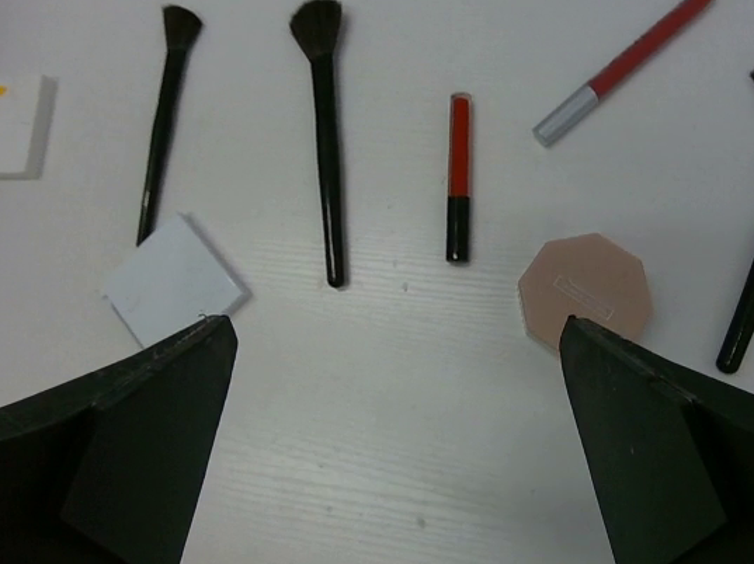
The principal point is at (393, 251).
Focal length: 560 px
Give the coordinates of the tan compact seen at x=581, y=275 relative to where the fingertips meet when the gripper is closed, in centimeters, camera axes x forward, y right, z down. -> (13.1, 9.5, -0.9)
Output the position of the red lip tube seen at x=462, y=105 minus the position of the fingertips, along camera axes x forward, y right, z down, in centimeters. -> (18.2, 4.1, -10.8)
